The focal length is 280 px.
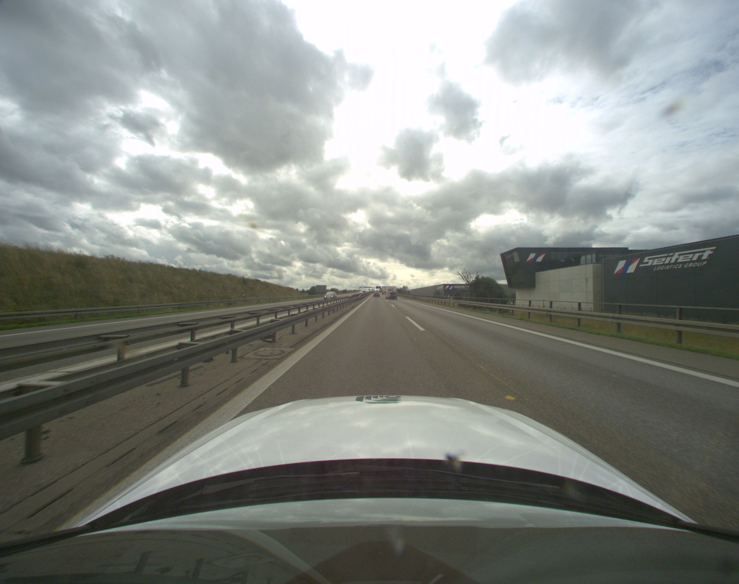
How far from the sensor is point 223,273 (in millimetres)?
56016

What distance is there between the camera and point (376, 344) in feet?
26.4

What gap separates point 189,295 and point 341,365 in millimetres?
38434

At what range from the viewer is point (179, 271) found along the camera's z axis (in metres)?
42.3

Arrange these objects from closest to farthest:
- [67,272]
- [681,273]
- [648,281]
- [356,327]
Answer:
[356,327], [67,272], [681,273], [648,281]

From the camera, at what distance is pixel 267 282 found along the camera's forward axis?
261 ft

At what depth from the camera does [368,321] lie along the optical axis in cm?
1441

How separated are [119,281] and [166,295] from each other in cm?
474

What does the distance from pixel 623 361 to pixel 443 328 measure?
5.92 metres

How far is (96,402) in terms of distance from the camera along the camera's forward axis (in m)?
2.79

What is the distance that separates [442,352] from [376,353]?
5.42 ft

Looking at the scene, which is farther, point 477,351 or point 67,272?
point 67,272

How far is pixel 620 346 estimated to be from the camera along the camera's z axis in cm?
746

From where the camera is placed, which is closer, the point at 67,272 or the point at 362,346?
the point at 362,346

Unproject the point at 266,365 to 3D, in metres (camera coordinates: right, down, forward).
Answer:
(-2.30, 1.59, 5.89)

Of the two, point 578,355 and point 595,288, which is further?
point 595,288

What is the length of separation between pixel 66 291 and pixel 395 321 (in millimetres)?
27300

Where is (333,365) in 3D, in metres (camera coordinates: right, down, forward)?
(-0.85, 1.53, 5.69)

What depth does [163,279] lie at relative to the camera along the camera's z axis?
35804 mm

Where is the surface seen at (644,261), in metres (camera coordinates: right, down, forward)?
(62.38, -6.55, 63.86)

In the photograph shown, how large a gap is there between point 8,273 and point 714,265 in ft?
307

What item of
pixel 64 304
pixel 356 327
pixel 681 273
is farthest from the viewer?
pixel 681 273

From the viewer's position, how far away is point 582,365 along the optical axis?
5.58m
